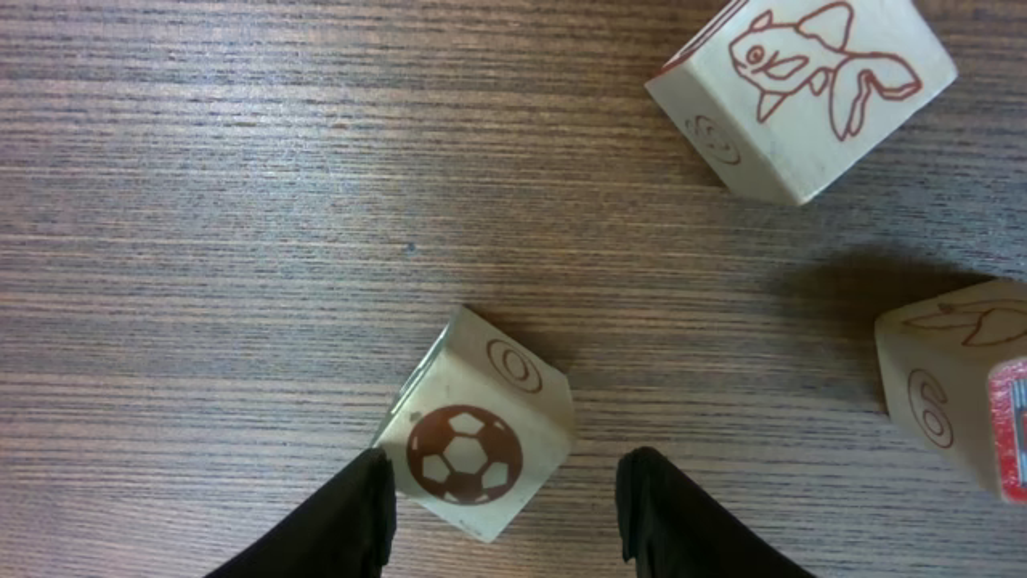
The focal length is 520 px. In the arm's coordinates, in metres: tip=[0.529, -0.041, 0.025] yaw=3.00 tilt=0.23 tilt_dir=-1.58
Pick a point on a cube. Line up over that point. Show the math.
Cube: pixel (475, 434)
Going straight down, the gripper lands at: (511, 470)
Gap right in the picture ~ -0.006 m
Gap up in the picture ~ 0.007 m
Picture right, in the arm's axes = (cos(yaw), sin(yaw)) = (cos(3.00), sin(3.00)) = (-0.990, 0.141)
Picture up, in the arm's axes = (-sin(yaw), cos(yaw)) = (-0.141, -0.990)
Move = gap right * picture right + gap up * picture up = -0.006 * (-0.990, 0.141) + 0.007 * (-0.141, -0.990) = (0.005, -0.008) m
Goal = tip + move = (0.529, -0.041) + (0.005, -0.008) = (0.534, -0.049) m
Length of the move = sqrt(0.005**2 + (-0.008)**2) = 0.009 m
Already lined up (within 0.02 m)? 0.009 < 0.02, so yes
